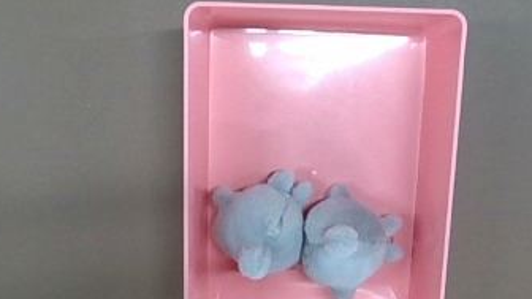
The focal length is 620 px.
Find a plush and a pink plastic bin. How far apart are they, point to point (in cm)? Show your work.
Plush: pixel (260, 217), depth ≈ 58.9 cm
Pink plastic bin: pixel (334, 94), depth ≈ 62.6 cm
Offset across the image ≈ 14.5 cm
Depth offset = 62.6 − 58.9 = 3.7 cm
Straight-line distance = √(offset across the image² + depth offset²) = √(14.5² + 3.7²) = 15.0 cm
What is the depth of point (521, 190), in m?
0.646
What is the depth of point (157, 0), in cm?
60.5
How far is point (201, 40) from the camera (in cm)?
58.2
